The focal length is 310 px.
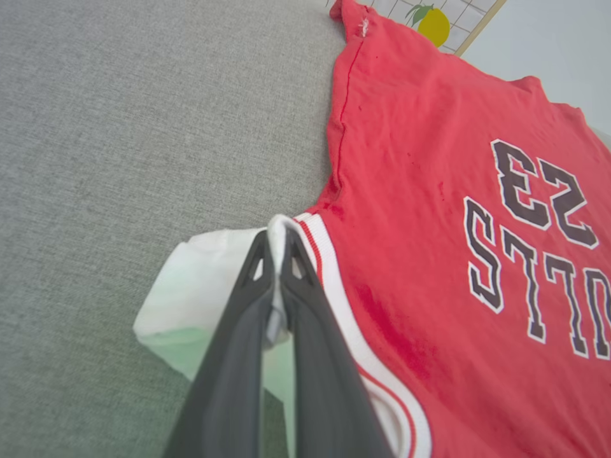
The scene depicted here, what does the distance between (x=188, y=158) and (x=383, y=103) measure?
0.482ft

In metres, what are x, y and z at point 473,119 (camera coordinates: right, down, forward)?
(0.136, -0.090, 0.266)

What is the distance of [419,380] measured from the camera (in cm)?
14.5

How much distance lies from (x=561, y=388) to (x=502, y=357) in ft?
0.132

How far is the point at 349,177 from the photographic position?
0.178m

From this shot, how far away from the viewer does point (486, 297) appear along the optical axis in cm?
18.0

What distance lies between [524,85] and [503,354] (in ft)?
1.032

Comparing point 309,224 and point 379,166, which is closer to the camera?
point 309,224

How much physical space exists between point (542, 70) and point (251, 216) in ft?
4.055

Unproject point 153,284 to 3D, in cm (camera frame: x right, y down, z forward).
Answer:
(-6.0, 2.2, 11.8)

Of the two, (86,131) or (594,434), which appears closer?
(86,131)

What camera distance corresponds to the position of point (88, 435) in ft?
0.334

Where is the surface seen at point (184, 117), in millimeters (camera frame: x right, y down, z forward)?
(-68, -64, 167)

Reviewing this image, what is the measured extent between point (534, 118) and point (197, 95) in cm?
31.6

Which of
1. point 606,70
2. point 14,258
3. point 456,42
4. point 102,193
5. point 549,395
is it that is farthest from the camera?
point 606,70

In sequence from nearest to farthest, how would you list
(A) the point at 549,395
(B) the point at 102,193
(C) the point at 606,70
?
1. (B) the point at 102,193
2. (A) the point at 549,395
3. (C) the point at 606,70

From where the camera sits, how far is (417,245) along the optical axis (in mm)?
177

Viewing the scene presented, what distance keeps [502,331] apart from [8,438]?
22.0cm

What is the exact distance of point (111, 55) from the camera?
0.555 feet

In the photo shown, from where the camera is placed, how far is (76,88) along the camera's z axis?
150 millimetres

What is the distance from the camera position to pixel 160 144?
154 millimetres

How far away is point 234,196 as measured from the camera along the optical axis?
158 millimetres

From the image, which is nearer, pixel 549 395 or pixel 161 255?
pixel 161 255
